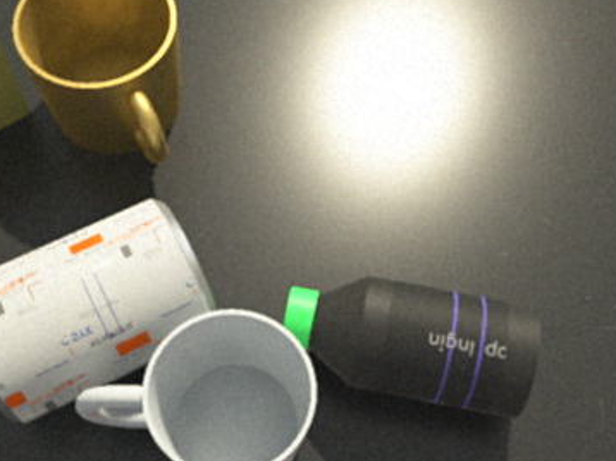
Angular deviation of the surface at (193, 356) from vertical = 4°
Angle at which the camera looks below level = 64°
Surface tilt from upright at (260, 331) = 4°
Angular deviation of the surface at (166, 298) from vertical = 49°
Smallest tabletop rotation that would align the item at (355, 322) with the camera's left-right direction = 11°
